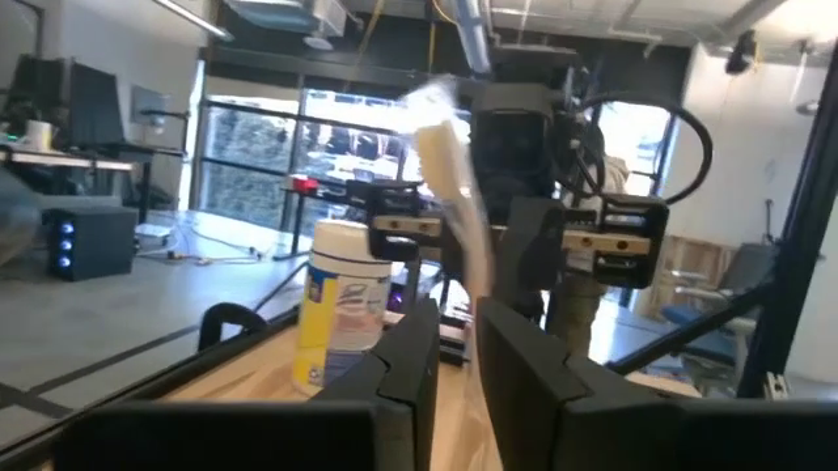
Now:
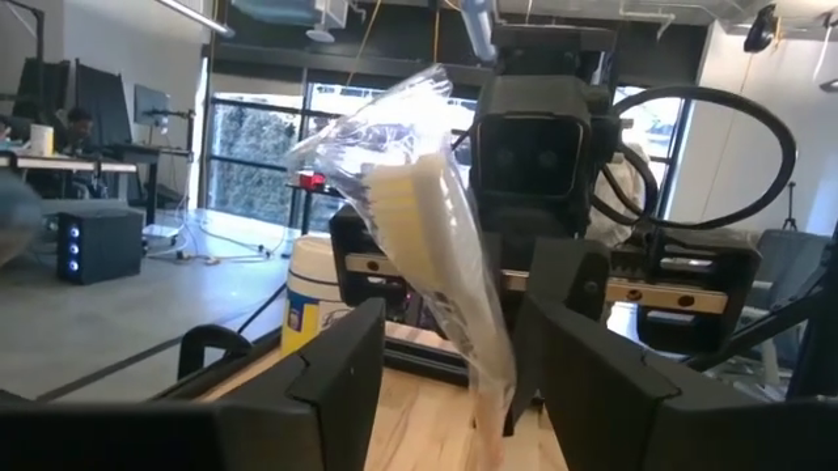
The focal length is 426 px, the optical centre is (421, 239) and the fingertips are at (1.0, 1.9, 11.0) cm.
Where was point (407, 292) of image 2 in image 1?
[419, 249]
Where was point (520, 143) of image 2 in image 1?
[504, 132]
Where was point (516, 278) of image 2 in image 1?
[498, 230]
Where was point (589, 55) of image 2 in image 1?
[560, 70]
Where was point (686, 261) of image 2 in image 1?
[623, 217]
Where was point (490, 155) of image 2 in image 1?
[482, 141]
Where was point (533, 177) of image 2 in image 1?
[513, 157]
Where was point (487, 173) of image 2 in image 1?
[480, 155]
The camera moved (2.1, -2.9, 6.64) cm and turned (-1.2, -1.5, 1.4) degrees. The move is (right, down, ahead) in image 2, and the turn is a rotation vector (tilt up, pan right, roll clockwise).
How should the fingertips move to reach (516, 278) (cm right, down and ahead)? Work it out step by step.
Same point in image 1: (498, 230)
Lens distortion: small
With the camera's turn undone = (498, 230) rotated by (1.2, 1.5, -1.4) degrees = (509, 219)
Parallax in y = 219 − 278 = -59 px
Pixels from centre = 219 − 239 = -20 px
Depth = (focal length × move down − pixels from centre × move ahead) / parallax = (426 × (-2.9) − (-20) × 6.64) / (-59) = (-1235.4 − (-132.8)) / (-59) = -1102.6 / (-59) = 18.7 cm
Right of the camera = (x − centre x) × depth / focal length = (516 − 421) × 18.7 / 426 = 4.2 cm
Down from the camera = (y − centre y) × depth / focal length = (278 − 239) × 18.7 / 426 = 1.7 cm
From the fingertips = (right, down, depth) − fingertips = (4.2, 1.7, 18.7) − (1.0, 1.9, 11.0) = (3.2, -0.2, 7.7) cm
Between the fingers? no
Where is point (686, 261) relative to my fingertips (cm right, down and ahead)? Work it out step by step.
Same point in image 1: (623, 217)
Lens distortion: small
With the camera's turn undone = (623, 217) rotated by (1.2, 1.5, -1.4) degrees = (636, 203)
Parallax in y = 203 − 261 = -58 px
Pixels from centre = 203 − 239 = -36 px
Depth = (focal length × move down − pixels from centre × move ahead) / parallax = (426 × (-2.9) − (-36) × 6.64) / (-58) = (-1235.4 − (-239.04)) / (-58) = -996.36 / (-58) = 17.2 cm
Right of the camera = (x − centre x) × depth / focal length = (686 − 421) × 17.2 / 426 = 10.7 cm
Down from the camera = (y − centre y) × depth / focal length = (261 − 239) × 17.2 / 426 = 0.9 cm
From the fingertips = (right, down, depth) − fingertips = (10.7, 0.9, 17.2) − (1.0, 1.9, 11.0) = (9.7, -1.0, 6.2) cm
Between the fingers? no
